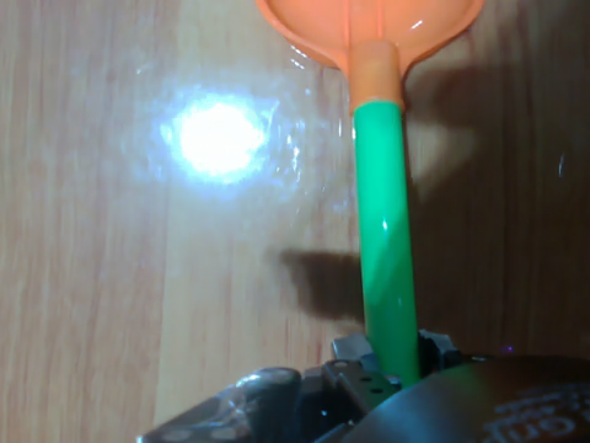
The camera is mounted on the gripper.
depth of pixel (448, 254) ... 0.281 meters
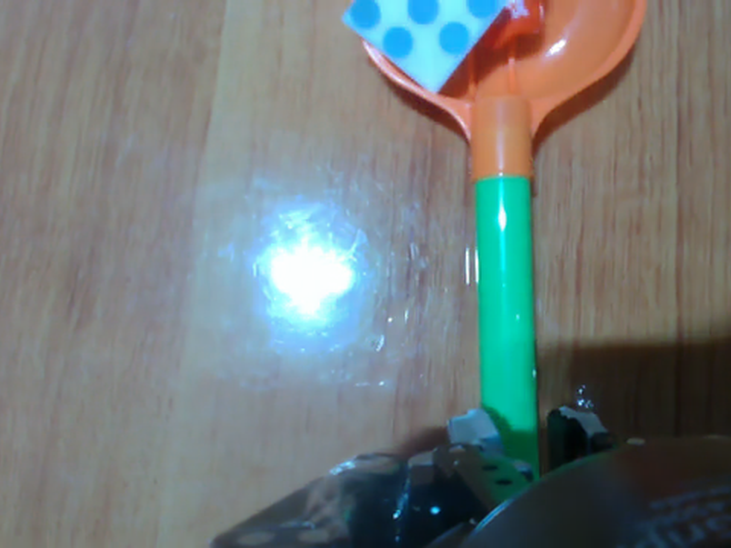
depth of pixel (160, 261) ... 0.270 meters
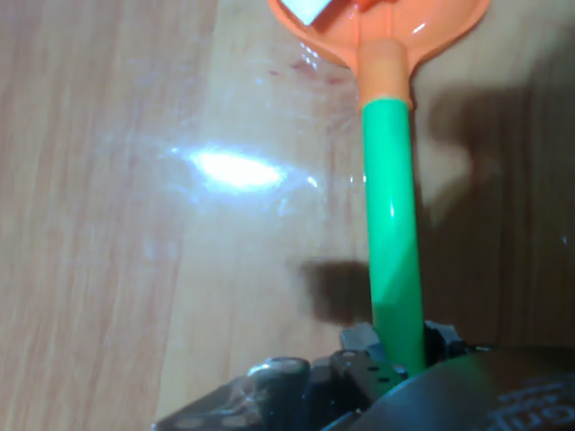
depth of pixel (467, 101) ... 0.265 meters
